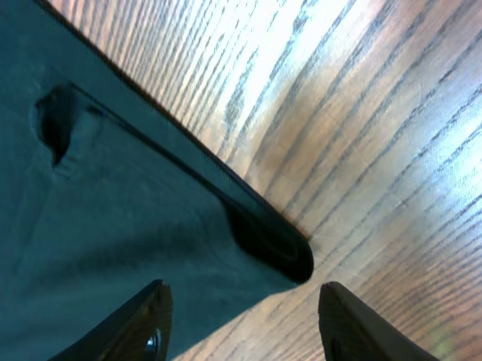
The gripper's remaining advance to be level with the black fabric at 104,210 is 8.9 centimetres.
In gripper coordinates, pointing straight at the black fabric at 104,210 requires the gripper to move down.
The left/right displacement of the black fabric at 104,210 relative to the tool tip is 8.0 centimetres to the left.
